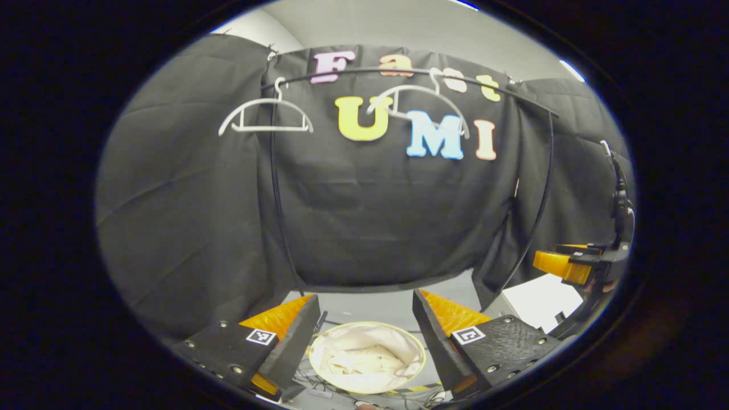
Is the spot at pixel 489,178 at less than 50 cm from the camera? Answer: No
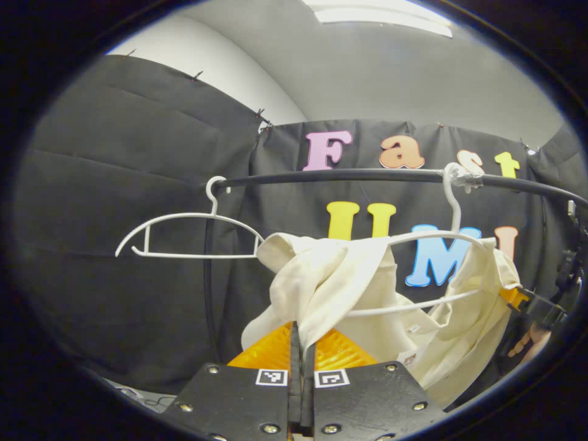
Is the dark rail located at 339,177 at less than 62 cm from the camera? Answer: Yes
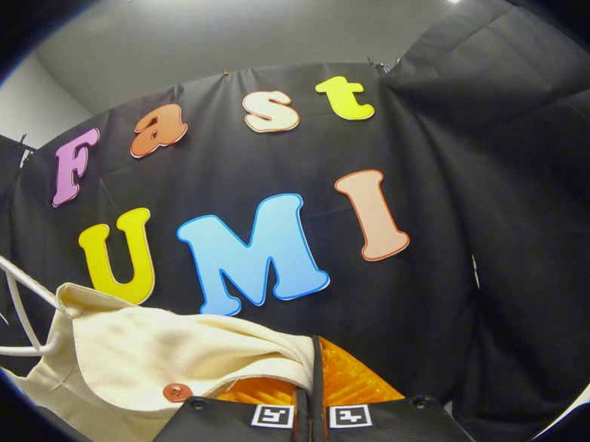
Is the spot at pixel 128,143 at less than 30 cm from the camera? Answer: No
